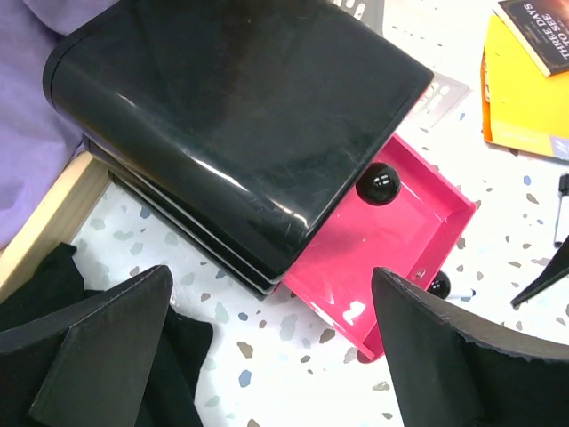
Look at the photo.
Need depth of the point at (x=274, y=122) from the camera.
0.208 meters
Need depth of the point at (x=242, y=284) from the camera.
0.324 meters
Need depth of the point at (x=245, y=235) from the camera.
0.198 meters
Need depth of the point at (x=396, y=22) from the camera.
0.430 meters
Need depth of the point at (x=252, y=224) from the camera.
0.194 meters
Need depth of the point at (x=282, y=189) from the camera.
0.196 meters
